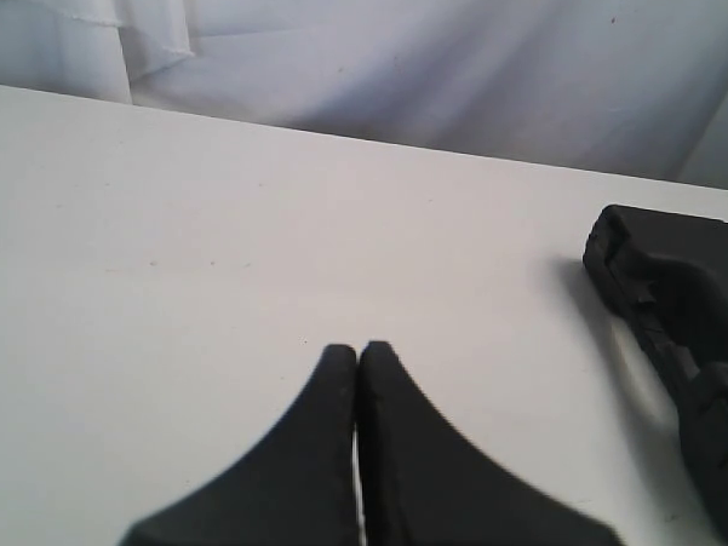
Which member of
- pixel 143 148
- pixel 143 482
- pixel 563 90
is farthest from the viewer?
pixel 563 90

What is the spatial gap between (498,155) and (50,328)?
2.255 ft

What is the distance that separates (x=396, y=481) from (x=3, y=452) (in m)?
0.304

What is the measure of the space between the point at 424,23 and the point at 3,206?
1.773ft

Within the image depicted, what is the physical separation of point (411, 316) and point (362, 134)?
484mm

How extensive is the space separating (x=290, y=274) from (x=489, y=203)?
236 millimetres

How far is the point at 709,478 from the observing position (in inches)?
12.70

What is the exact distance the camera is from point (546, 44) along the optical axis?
0.801 meters

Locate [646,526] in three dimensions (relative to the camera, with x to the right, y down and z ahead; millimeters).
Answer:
(145, 130, 317)

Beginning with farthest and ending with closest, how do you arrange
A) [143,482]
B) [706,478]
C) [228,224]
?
[228,224] > [706,478] > [143,482]

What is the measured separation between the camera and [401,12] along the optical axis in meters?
0.764

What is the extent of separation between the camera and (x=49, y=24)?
2.433 ft

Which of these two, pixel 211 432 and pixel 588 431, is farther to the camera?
pixel 588 431

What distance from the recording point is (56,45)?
2.480 feet

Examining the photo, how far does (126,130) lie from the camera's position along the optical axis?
62.6cm

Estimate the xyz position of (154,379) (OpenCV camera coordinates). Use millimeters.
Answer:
(-123, 62, 353)

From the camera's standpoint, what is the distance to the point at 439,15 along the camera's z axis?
760mm

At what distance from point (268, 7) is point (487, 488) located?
0.814m

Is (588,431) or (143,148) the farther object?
(143,148)

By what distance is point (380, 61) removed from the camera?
2.614ft

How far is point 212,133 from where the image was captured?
0.644 m

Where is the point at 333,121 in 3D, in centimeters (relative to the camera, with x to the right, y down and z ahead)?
(-4.3, -21.6, 84.2)

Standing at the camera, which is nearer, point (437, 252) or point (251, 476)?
point (251, 476)
